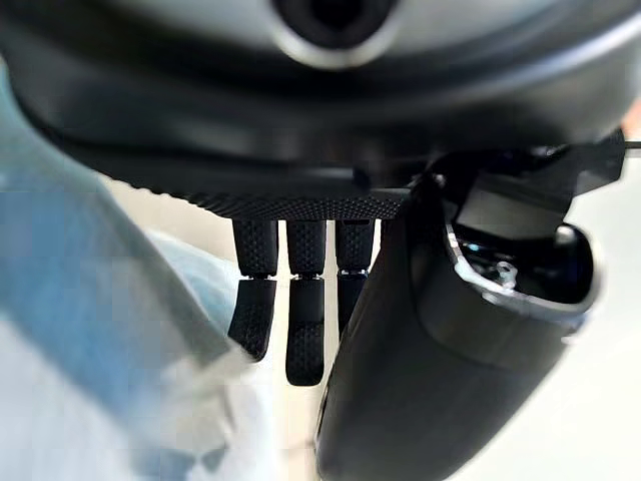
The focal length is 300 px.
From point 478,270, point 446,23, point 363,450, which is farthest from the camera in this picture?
point 363,450

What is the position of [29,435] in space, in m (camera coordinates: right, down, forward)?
(-0.101, 0.061, 0.098)

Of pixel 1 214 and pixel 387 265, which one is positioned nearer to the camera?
pixel 387 265

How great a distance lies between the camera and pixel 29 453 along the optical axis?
96 millimetres

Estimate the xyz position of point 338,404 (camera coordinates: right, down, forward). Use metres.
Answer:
(0.001, 0.045, 0.089)

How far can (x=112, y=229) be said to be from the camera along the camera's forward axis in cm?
14.2

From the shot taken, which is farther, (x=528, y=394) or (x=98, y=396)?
(x=98, y=396)

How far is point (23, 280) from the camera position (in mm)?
115

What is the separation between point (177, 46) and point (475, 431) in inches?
3.70

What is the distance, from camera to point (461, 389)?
6.4 centimetres

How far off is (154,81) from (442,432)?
0.295ft

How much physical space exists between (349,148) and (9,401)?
136 millimetres

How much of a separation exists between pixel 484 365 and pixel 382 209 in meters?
0.045

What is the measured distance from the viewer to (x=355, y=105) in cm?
4.8

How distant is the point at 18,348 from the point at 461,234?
5.99 inches

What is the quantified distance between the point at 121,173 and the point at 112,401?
102 mm

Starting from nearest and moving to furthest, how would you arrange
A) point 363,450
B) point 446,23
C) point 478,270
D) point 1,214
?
point 446,23
point 478,270
point 363,450
point 1,214

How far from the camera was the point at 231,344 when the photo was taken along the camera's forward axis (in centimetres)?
13.1

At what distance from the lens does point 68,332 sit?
120 mm

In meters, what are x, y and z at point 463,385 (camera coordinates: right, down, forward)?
(0.027, 0.028, 0.063)

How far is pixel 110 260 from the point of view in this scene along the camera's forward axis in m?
0.137

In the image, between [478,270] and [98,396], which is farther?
[98,396]

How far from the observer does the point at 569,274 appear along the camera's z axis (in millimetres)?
59
